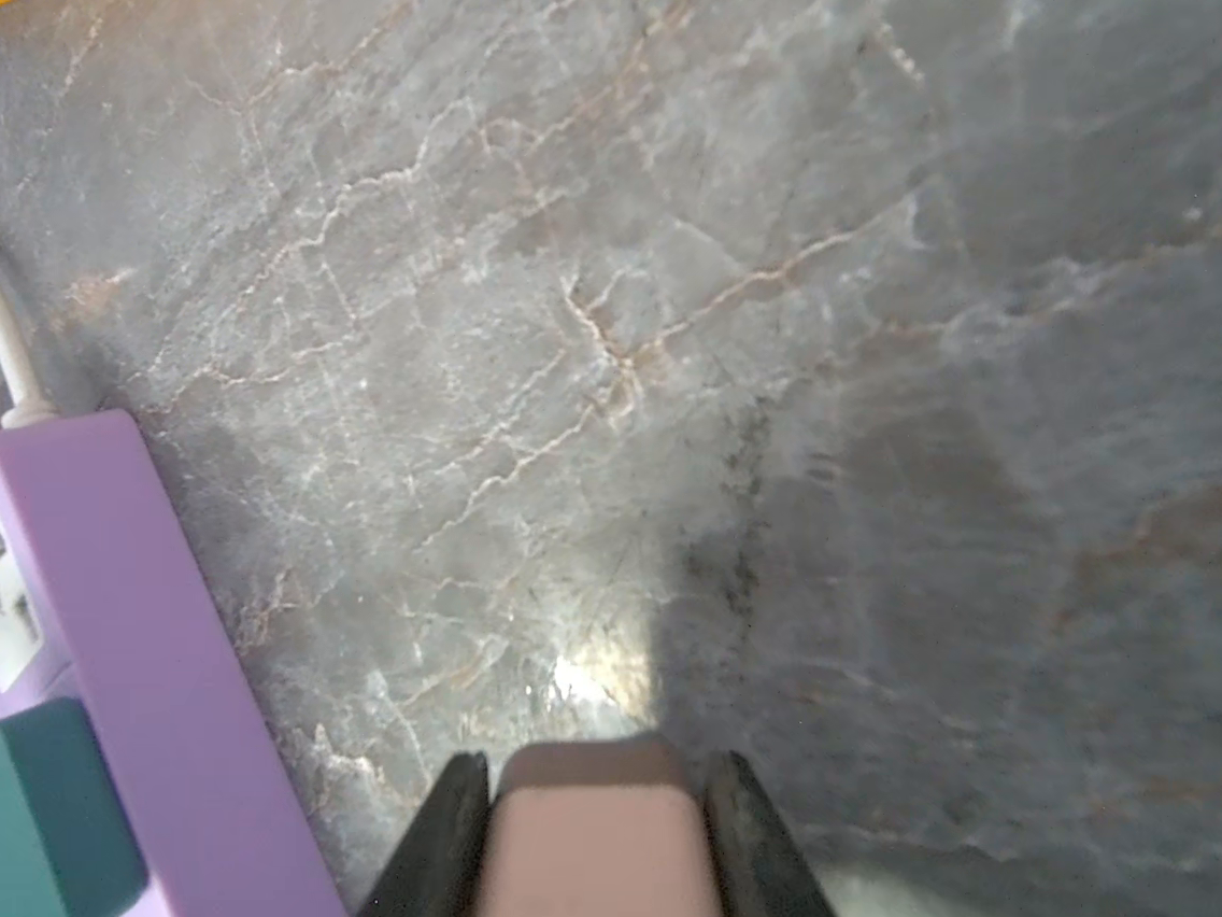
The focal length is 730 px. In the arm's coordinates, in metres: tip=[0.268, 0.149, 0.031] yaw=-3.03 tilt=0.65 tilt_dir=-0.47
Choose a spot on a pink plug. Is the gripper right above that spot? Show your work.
Pink plug: at (600, 887)
Where the gripper would land: (657, 715)
Offset right in the picture ≈ 0.013 m (measured in the arm's xy plane; from this camera angle, the point appears left of the landing spot)
Offset up in the picture ≈ 0.006 m (measured in the arm's xy plane; from this camera angle, the point appears below the landing spot)
Picture right, in the arm's axes = (cos(yaw), sin(yaw)) = (cos(-3.03), sin(-3.03)) = (-0.994, -0.111)
Picture up, in the arm's axes = (-sin(yaw), cos(yaw)) = (0.111, -0.994)
Move = offset right · picture right + offset up · picture up = 0.013 · (-0.994, -0.111) + 0.006 · (0.111, -0.994) = (-0.012, -0.007) m
Target = tip + move = (0.268, 0.149) + (-0.012, -0.007) = (0.256, 0.142) m
Length of the move = √((-0.012)² + (-0.007)²) = 0.014 m
Lined up (within 0.02 m)? 0.014 < 0.02, so yes
